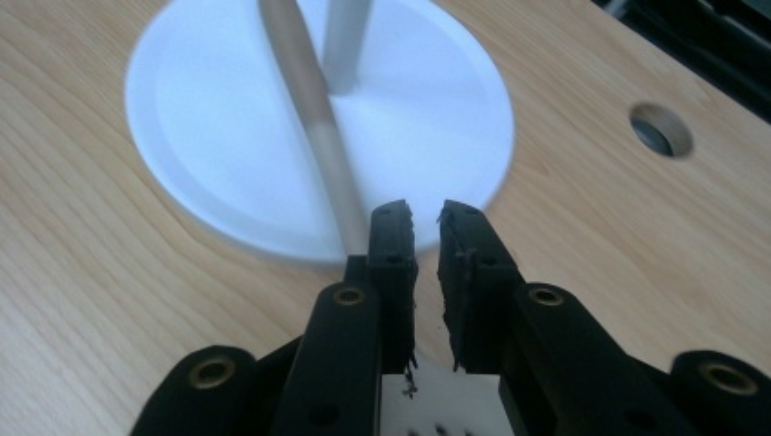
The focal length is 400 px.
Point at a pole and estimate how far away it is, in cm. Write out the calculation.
Position in the image: (346, 40)
Endpoints: (324, 41), (361, 49)
Size in the image = √((361 - 324)² + (49 - 41)²) = 38 px
True size ≈ 1.8 cm
Depth = focal length · true size / size in the image = 400 · 1.8 / 38 = 18.9 cm
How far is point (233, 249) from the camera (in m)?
0.18
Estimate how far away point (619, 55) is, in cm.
30.2
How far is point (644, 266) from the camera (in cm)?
21.9
